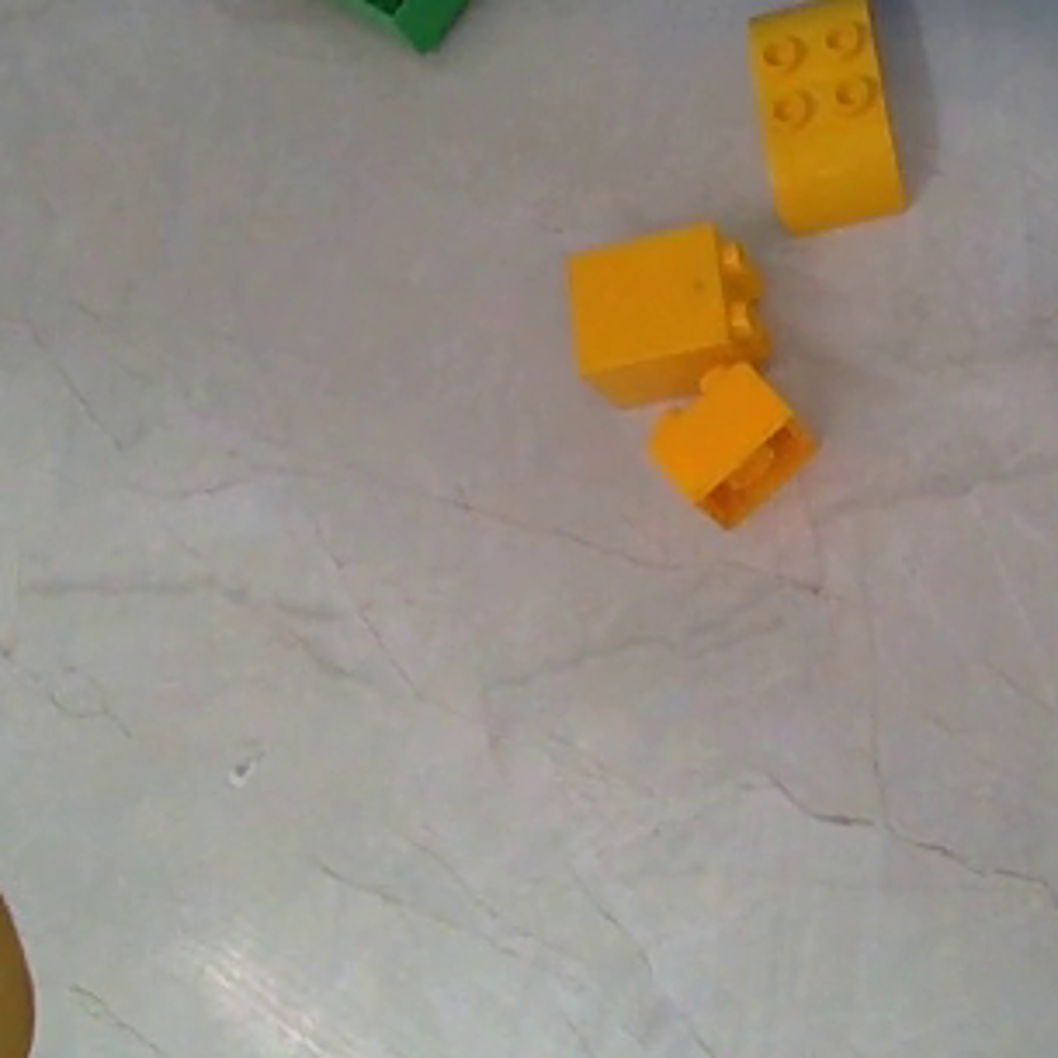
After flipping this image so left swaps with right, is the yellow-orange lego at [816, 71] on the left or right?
Left

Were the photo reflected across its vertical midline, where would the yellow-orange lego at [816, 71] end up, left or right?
Left

